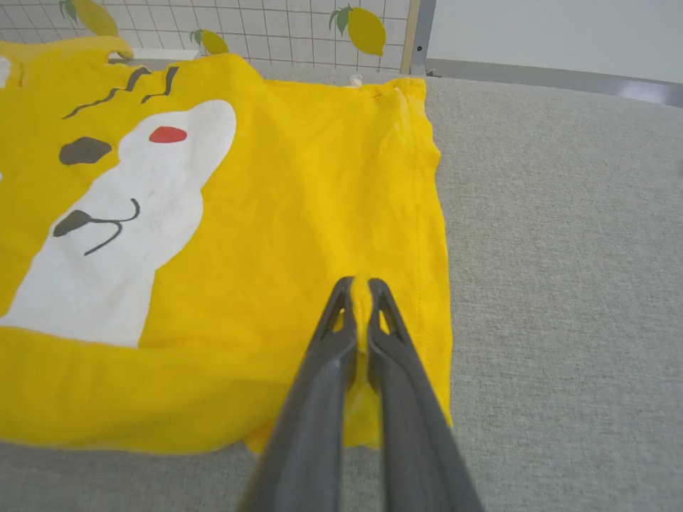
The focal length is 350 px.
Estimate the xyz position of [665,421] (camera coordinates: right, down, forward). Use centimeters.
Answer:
(14.3, 7.3, 14.7)

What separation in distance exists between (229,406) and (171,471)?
0.034 meters

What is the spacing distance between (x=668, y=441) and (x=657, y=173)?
0.194m

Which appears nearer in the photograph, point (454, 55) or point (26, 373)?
point (26, 373)

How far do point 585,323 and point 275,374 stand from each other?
0.495 ft

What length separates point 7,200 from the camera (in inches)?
7.87

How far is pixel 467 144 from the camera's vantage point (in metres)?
0.251

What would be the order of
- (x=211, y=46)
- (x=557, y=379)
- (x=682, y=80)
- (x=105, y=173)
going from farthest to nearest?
(x=682, y=80)
(x=211, y=46)
(x=105, y=173)
(x=557, y=379)

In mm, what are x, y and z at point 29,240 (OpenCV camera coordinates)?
(-165, -8, 183)

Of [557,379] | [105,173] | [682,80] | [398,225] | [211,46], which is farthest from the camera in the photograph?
[682,80]

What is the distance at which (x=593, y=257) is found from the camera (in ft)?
0.635

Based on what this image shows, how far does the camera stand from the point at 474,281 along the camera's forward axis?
7.10 inches

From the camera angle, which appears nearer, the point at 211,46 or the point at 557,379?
the point at 557,379

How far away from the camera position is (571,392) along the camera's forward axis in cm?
15.2

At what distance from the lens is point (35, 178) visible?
0.694 feet

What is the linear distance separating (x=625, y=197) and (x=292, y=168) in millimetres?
218

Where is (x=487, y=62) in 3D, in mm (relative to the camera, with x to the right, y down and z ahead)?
(391, -516, 920)

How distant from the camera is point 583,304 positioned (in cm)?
17.6

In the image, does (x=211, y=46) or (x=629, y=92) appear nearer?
(x=211, y=46)

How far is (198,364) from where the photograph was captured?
139mm

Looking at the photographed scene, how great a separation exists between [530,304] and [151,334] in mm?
179

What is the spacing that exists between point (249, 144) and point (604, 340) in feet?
0.748

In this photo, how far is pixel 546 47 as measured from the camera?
0.872 meters
